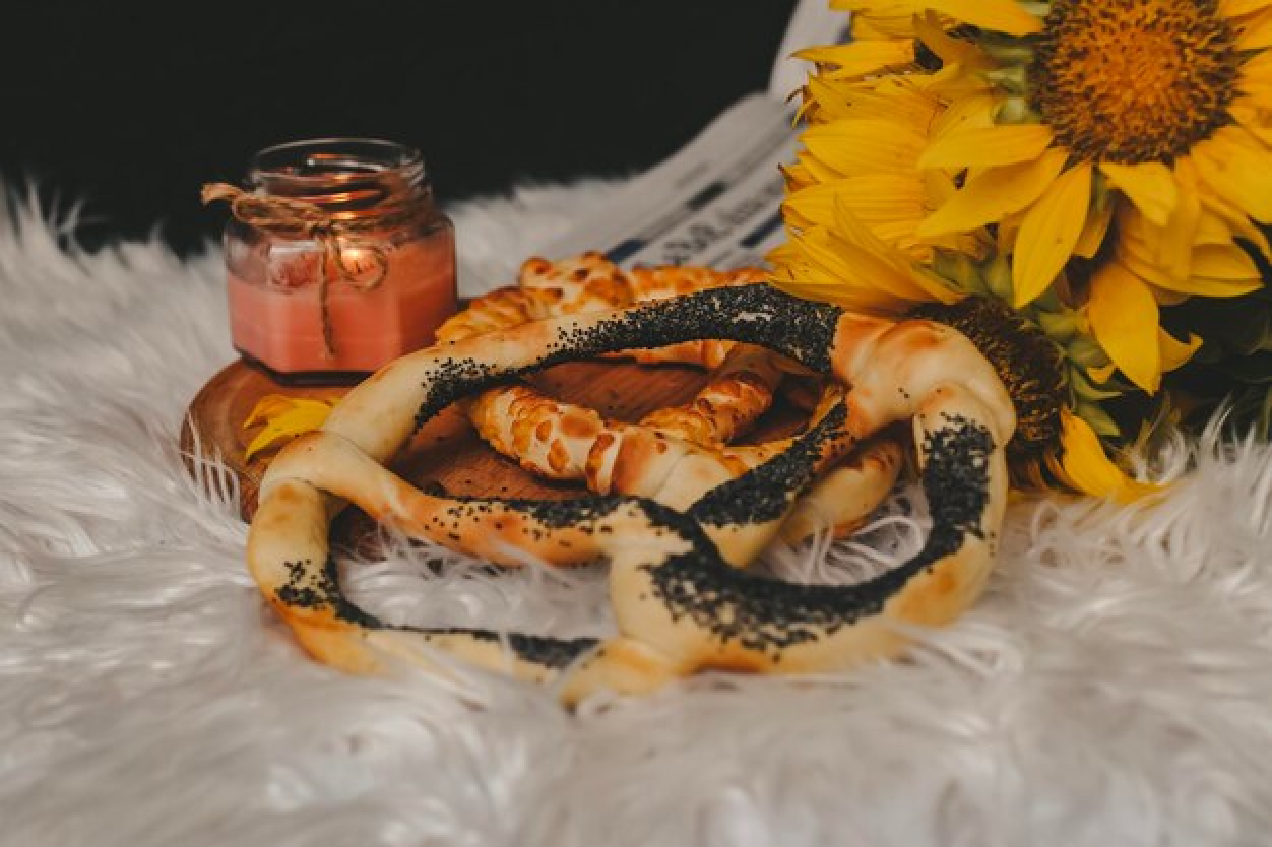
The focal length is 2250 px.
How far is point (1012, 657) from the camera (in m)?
0.462
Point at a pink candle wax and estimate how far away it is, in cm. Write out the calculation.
Location: (350, 311)
Opposite edges: (232, 334), (454, 289)
Apparent size = √((454 − 232)² + (334 − 289)²) = 227 px
Actual size ≈ 5.9 cm
Distance from the camera = focal length × actual size ÷ apparent size = 2250 × 5.9 ÷ 227 = 58.5 cm
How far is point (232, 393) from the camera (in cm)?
59.2
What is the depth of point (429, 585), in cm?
49.9
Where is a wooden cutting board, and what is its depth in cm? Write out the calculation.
Location: (450, 427)
Opposite edges: (181, 439), (791, 409)
Apparent size = √((791 − 181)² + (439 − 409)²) = 611 px
Actual size ≈ 15.7 cm
Distance from the camera = focal length × actual size ÷ apparent size = 2250 × 15.7 ÷ 611 = 57.8 cm
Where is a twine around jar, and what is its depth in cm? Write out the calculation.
Location: (315, 230)
Opposite edges: (208, 183), (387, 275)
Apparent size = √((387 − 208)² + (275 − 183)²) = 201 px
Actual size ≈ 5.2 cm
Distance from the camera = focal length × actual size ÷ apparent size = 2250 × 5.2 ÷ 201 = 58.2 cm
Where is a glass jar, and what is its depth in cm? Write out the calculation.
Location: (336, 258)
Opposite edges: (299, 380), (372, 141)
Apparent size = √((372 − 299)² + (380 − 141)²) = 250 px
Actual size ≈ 6.6 cm
Distance from the camera = focal length × actual size ÷ apparent size = 2250 × 6.6 ÷ 250 = 59.4 cm
